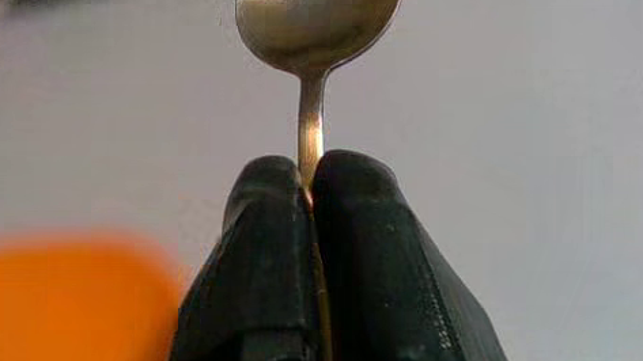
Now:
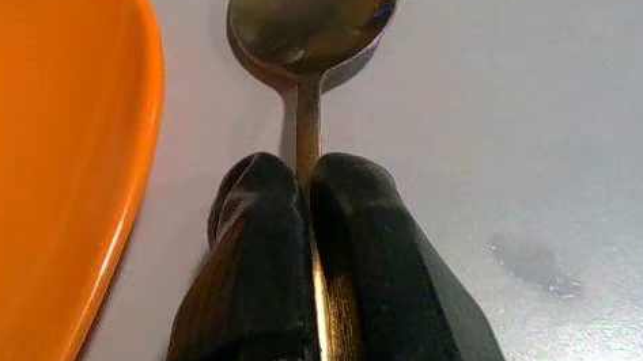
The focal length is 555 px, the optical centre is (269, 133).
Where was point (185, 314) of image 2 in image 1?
on the gripper
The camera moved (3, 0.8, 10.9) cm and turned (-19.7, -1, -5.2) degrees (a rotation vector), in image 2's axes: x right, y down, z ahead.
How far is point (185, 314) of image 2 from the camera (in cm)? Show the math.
In image 1: it moves with the camera, so can't triangulate
Estimated depth ≈ 6.8 cm
